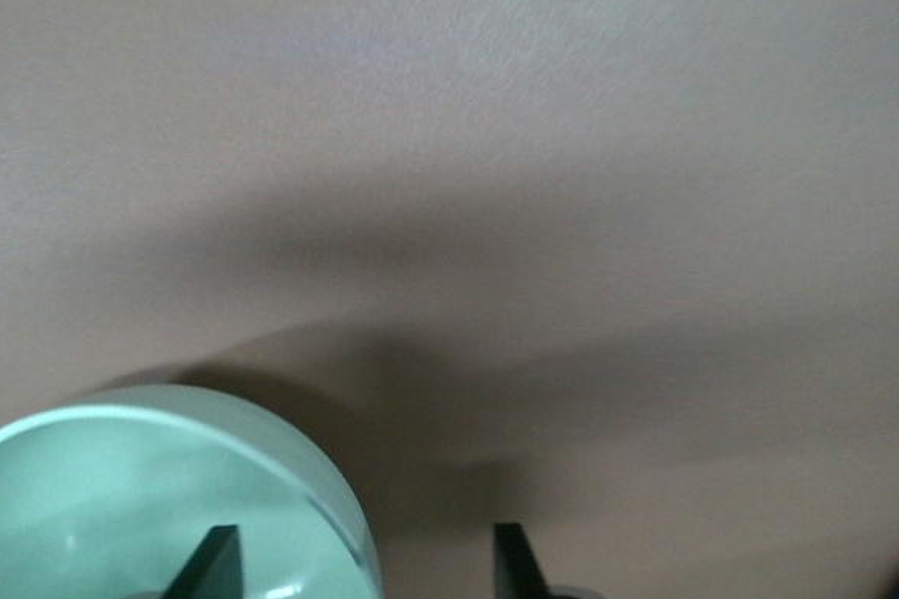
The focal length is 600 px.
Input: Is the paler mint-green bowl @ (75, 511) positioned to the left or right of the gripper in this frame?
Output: Left
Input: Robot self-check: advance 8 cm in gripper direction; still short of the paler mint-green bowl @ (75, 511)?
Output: Nope
